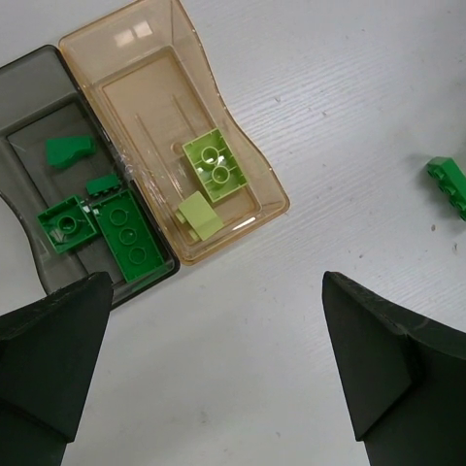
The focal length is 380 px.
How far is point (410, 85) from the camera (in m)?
0.323
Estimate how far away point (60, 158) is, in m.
0.274
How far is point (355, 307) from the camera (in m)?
0.108
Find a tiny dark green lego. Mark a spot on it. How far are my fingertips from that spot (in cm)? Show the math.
Where the fingertips would meet: at (214, 279), depth ≈ 14.9 cm
Tiny dark green lego: at (67, 223), depth ≈ 27.9 cm
Forward = object depth - fingertip depth = 27.9 - 14.9 = 13.0 cm
Right of the fingertips ≈ -11.3 cm
Down from the fingertips ≈ -2.7 cm
Straight-line distance = √(forward² + right² + down²) = √(13.0² + (-11.3)² + (-2.7)²) = 17.4 cm
